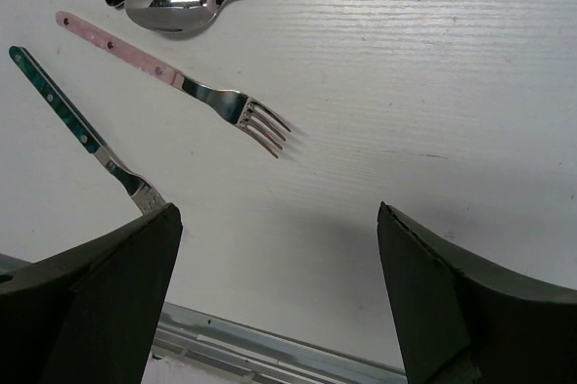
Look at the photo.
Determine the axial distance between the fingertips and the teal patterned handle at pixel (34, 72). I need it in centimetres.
17.8 centimetres
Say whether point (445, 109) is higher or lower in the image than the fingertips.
Higher
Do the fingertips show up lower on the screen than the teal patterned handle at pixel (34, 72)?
Yes
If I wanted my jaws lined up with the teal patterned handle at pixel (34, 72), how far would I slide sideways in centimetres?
Left 21.0 centimetres
